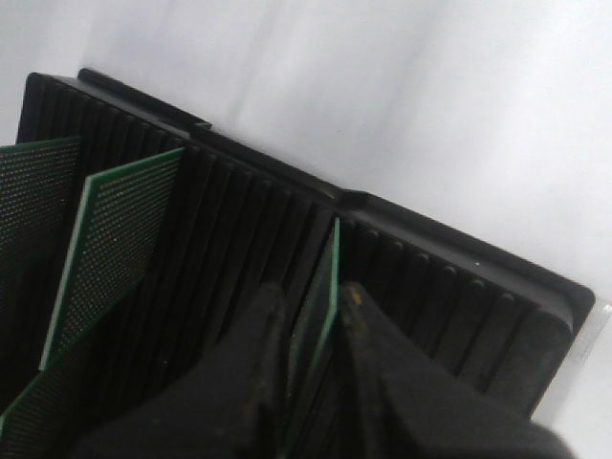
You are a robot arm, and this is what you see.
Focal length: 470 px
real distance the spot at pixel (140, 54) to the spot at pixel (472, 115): 6.9 inches
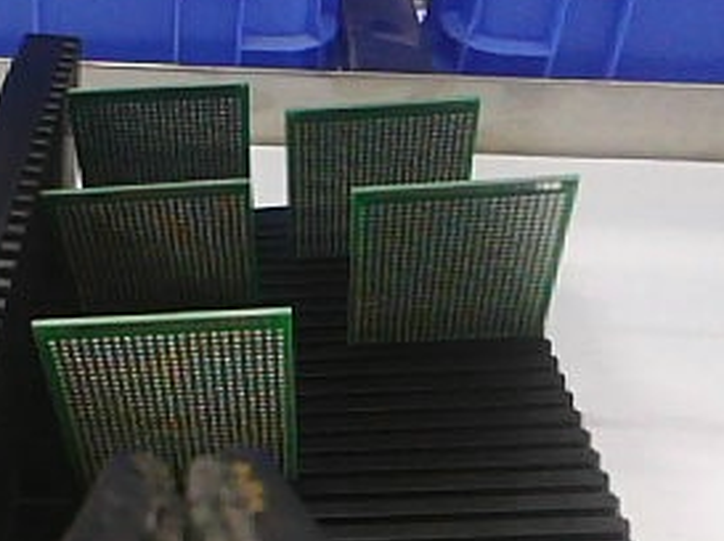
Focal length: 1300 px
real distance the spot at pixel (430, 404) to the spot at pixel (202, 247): 3.2 inches
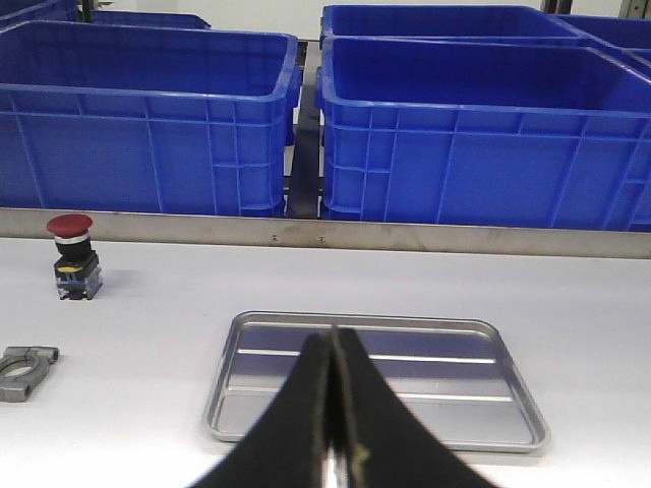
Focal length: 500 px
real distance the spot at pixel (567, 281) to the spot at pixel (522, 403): 8.9 inches
